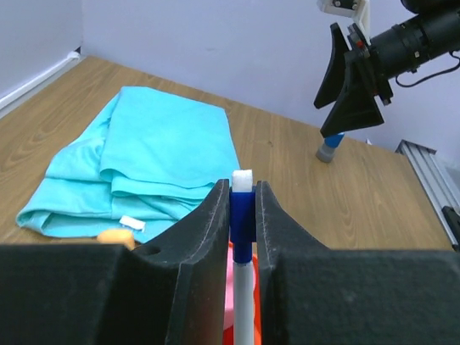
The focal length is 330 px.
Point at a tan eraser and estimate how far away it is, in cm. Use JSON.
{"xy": [119, 235], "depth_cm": 21.6}
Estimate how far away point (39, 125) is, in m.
0.462
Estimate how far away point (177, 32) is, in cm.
67.3
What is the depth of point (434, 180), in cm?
69.0
